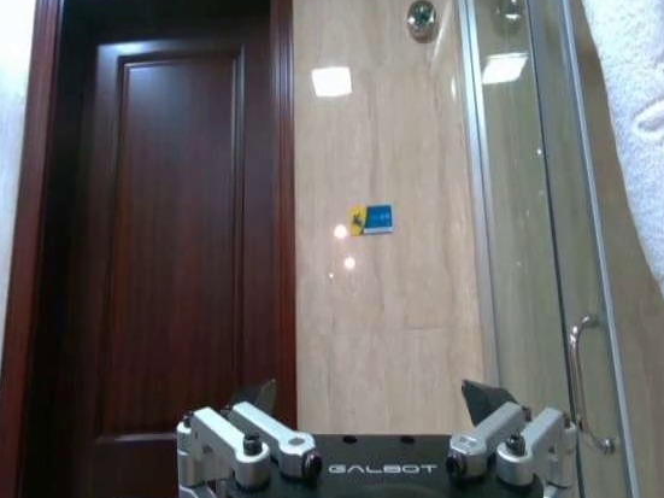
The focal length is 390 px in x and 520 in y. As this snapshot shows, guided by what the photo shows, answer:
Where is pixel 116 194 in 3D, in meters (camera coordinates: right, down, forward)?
(-0.664, -0.125, 1.241)

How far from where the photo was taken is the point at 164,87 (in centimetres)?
128.9

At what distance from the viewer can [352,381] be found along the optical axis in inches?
39.77

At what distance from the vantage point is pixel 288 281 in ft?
3.44

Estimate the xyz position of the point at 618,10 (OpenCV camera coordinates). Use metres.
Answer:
(0.361, -0.225, 0.480)

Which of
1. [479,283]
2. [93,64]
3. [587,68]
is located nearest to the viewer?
[587,68]

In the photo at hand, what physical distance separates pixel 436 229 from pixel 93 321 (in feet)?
3.33

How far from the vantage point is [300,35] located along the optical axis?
1207mm

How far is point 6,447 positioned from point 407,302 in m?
1.06

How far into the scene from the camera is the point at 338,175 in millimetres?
1120

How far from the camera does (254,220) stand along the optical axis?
118.3 cm

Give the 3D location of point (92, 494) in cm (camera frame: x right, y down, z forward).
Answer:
(-64.4, 49.7, 106.6)

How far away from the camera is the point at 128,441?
42.95 inches

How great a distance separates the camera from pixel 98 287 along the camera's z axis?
3.903 feet

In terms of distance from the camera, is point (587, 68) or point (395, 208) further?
point (395, 208)

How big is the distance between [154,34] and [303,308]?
0.86 meters

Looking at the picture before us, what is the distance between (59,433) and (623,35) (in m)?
1.41

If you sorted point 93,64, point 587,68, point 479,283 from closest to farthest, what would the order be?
point 587,68
point 479,283
point 93,64

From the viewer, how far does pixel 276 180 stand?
1.11 metres

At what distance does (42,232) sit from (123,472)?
548 mm

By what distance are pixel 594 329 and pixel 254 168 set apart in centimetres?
93.5

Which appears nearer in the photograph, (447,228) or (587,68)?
(587,68)
